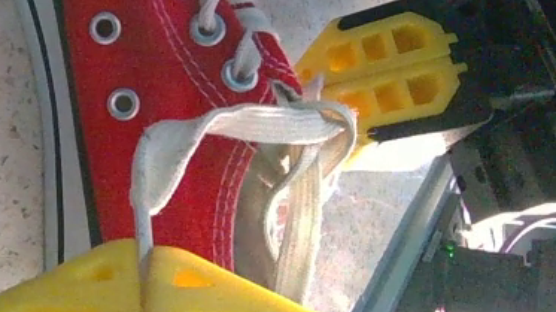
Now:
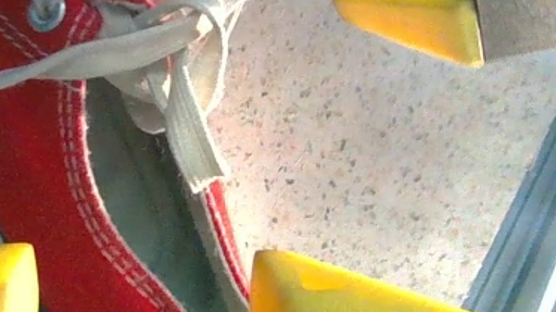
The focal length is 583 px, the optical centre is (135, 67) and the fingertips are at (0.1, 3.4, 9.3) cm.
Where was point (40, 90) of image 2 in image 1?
[222, 142]
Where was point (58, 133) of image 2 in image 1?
[219, 179]
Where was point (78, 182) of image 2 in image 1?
[222, 226]
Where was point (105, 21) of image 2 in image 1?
[276, 99]
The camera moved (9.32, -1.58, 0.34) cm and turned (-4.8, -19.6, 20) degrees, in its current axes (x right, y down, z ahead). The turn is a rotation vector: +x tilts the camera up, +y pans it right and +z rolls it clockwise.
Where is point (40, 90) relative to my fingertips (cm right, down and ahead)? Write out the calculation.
In image 1: (222, 142)
Lens distortion: small
Without the rotation = (222, 142) rotated by (4.8, 19.6, -20) degrees = (456, 24)
Disparity in x = 456 - 40 = 416 px
Pixels from centre = 456 - 135 = 321 px
Depth = (focal length · move right - pixels from centre · move ahead) / disparity = (583 · 9.32 - 321 · 0.34) / 416 = (5433.56 - 109.14) / 416 = 5324.42 / 416 = 12.8 cm
Right of the camera = (x - centre x) · depth / focal length = (40 - 135) · 12.8 / 583 = -2.1 cm
Down from the camera = (y - centre y) · depth / focal length = (90 - 67) · 12.8 / 583 = 0.5 cm
From the fingertips = (right, down, depth) - fingertips = (-2.1, 0.5, 12.8) - (0.1, 3.4, 9.3) = (-2.2, -2.9, 3.5) cm
Between the fingers? no
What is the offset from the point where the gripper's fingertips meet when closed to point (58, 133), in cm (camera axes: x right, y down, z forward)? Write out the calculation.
In image 1: (219, 179)
Lens distortion: small
Without the rotation = (219, 179) rotated by (4.8, 19.6, -20) degrees = (466, 64)
Disparity in x = 466 - 58 = 408 px
Pixels from centre = 466 - 135 = 331 px
Depth = (focal length · move right - pixels from centre · move ahead) / disparity = (583 · 9.32 - 331 · 0.34) / 408 = (5433.56 - 112.54) / 408 = 5321.02 / 408 = 13.0 cm
Right of the camera = (x - centre x) · depth / focal length = (58 - 135) · 13.0 / 583 = -1.7 cm
Down from the camera = (y - centre y) · depth / focal length = (133 - 67) · 13.0 / 583 = 1.5 cm
From the fingertips = (right, down, depth) - fingertips = (-1.7, 1.5, 13.0) - (0.1, 3.4, 9.3) = (-1.8, -1.9, 3.7) cm
Between the fingers? no
